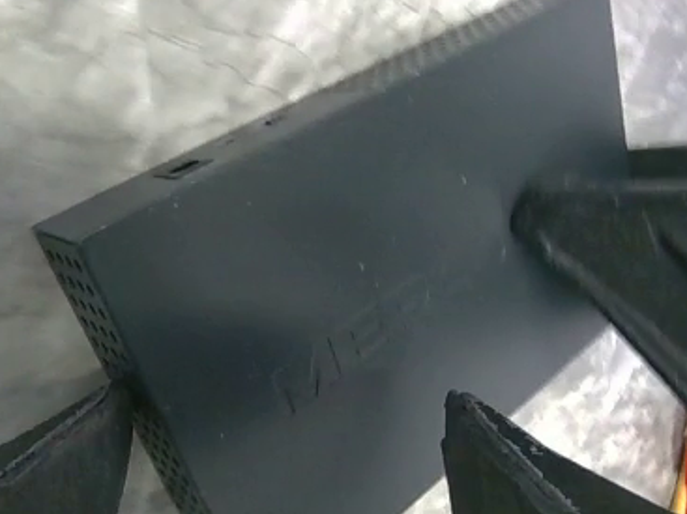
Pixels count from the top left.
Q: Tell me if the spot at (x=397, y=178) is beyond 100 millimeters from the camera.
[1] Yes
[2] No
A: 1
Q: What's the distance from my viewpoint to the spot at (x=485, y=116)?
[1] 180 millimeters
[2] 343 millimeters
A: 1
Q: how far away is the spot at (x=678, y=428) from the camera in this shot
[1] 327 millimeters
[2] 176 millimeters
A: 1
